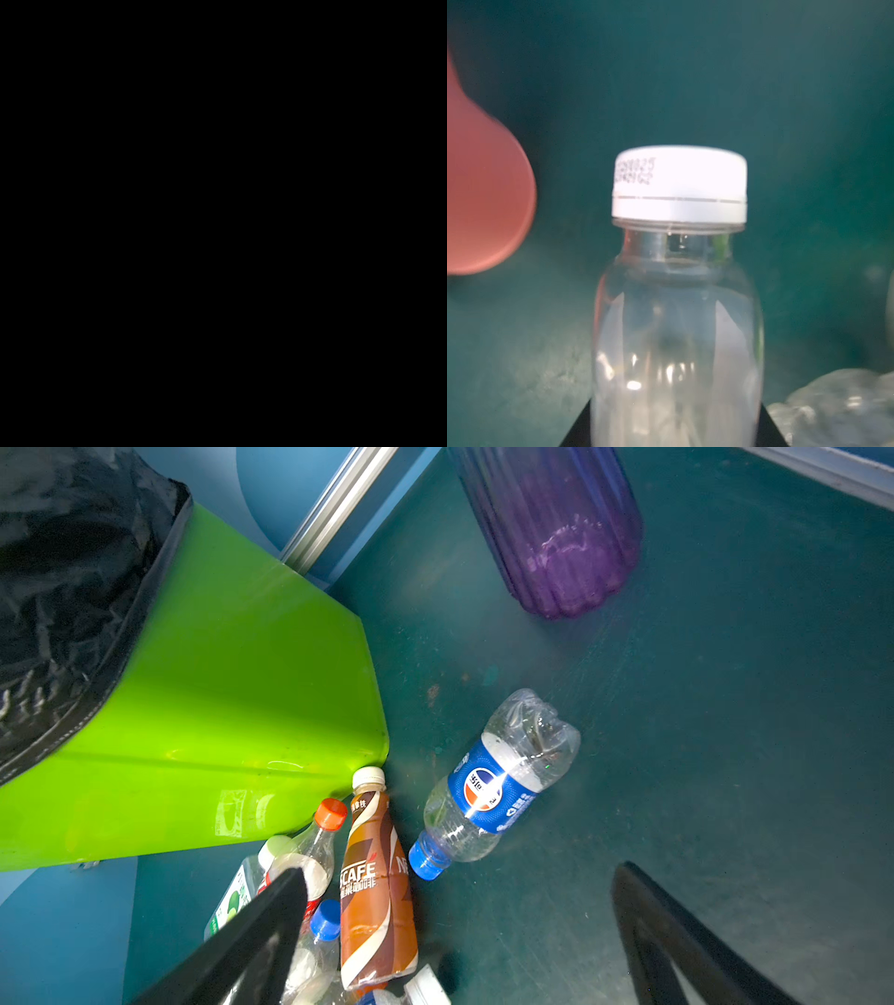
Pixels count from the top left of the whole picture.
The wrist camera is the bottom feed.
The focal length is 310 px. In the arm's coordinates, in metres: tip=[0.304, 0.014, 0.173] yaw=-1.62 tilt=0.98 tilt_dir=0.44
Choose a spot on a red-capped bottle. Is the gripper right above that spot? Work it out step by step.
Red-capped bottle: at (315, 848)
Going straight down, the gripper lands at: (577, 850)
Error right in the image ≈ -0.249 m
Error up in the image ≈ -0.002 m
Image right, in the arm's axes = (cos(yaw), sin(yaw)) = (cos(-1.62), sin(-1.62)) = (-0.049, -0.999)
Image up, in the arm's axes = (-sin(yaw), cos(yaw)) = (0.999, -0.049)
Move = error right * image right + error up * image up = -0.249 * (-0.049, -0.999) + (-0.002) * (0.999, -0.049) = (0.010, 0.249) m
New position = tip + move = (0.304, 0.014) + (0.010, 0.249) = (0.314, 0.263) m
Distance to move = sqrt(0.010^2 + 0.249^2) = 0.249 m
Lined up (within 0.02 m)? 0.249 >= 0.02, so no
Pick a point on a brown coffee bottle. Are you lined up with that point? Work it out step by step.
Brown coffee bottle: at (375, 891)
Going straight down, the gripper lands at: (577, 850)
Error right in the image ≈ -0.145 m
Error up in the image ≈ -0.029 m
Image right, in the arm's axes = (cos(yaw), sin(yaw)) = (cos(-1.62), sin(-1.62)) = (-0.049, -0.999)
Image up, in the arm's axes = (-sin(yaw), cos(yaw)) = (0.999, -0.049)
Move = error right * image right + error up * image up = -0.145 * (-0.049, -0.999) + (-0.029) * (0.999, -0.049) = (-0.022, 0.146) m
New position = tip + move = (0.304, 0.014) + (-0.022, 0.146) = (0.282, 0.160) m
Distance to move = sqrt((-0.022)^2 + 0.146^2) = 0.148 m
Lined up (within 0.02 m)? 0.148 >= 0.02, so no
